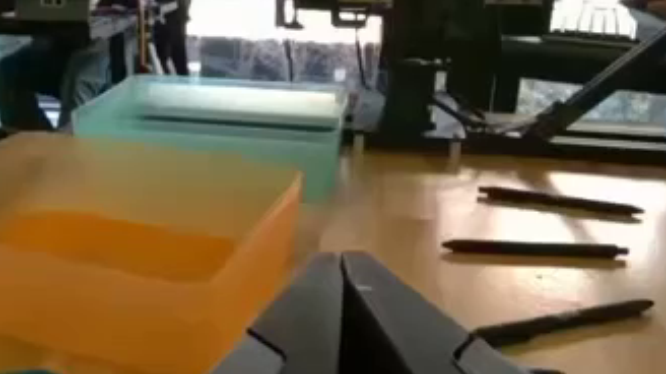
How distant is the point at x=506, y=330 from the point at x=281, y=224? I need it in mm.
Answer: 163 millimeters
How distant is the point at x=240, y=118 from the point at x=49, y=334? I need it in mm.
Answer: 422 millimeters
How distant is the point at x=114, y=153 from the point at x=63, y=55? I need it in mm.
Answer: 2195 millimeters
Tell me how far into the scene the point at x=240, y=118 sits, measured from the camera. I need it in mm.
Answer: 765 millimeters
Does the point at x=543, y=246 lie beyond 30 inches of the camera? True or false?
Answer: false
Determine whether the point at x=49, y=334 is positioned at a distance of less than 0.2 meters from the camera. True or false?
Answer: false
